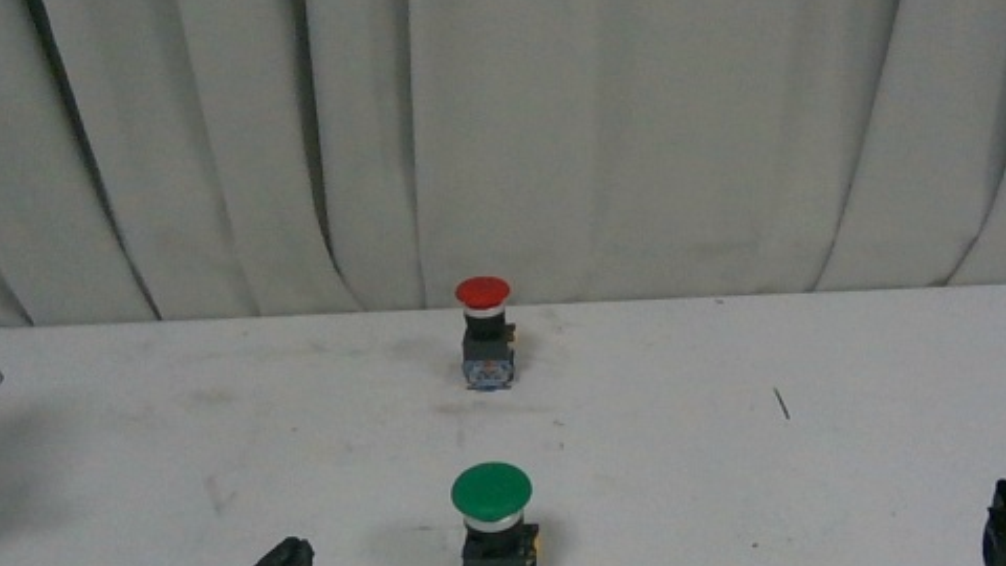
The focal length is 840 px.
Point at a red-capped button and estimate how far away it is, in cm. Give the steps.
Position in the image: (480, 292)
Edges: (455, 293), (508, 293)
Apparent span = 508 - 455 = 53 px
Actual span ≈ 3.6 cm
Distance from the camera = focal length · actual span / apparent span = 840 · 3.6 / 53 = 57.1 cm
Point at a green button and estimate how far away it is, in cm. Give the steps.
Position in the image: (491, 491)
Edges: (457, 508), (524, 475)
Apparent span = √((524 - 457)² + (508 - 475)²) = 75 px
Actual span ≈ 3.6 cm
Distance from the camera = focal length · actual span / apparent span = 840 · 3.6 / 75 = 40.3 cm
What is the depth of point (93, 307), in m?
0.698
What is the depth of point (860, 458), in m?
0.527
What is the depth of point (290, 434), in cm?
56.6
